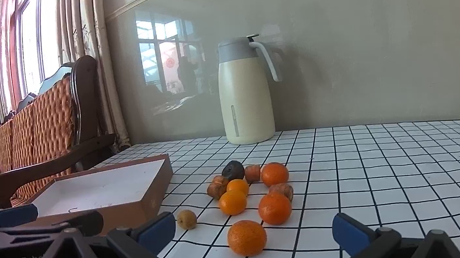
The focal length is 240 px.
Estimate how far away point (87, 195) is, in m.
0.44
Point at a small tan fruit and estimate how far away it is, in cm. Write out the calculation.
Position in the image: (187, 218)
Edges: (186, 209), (186, 230)
Size in pixels = 230 - 209 = 21 px
Physical size ≈ 2.7 cm
Depth = focal length · physical size / size in pixels = 240 · 2.7 / 21 = 30.9 cm
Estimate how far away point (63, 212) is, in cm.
37.7
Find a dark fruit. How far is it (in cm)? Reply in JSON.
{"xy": [233, 170], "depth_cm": 40.1}
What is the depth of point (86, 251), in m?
0.06
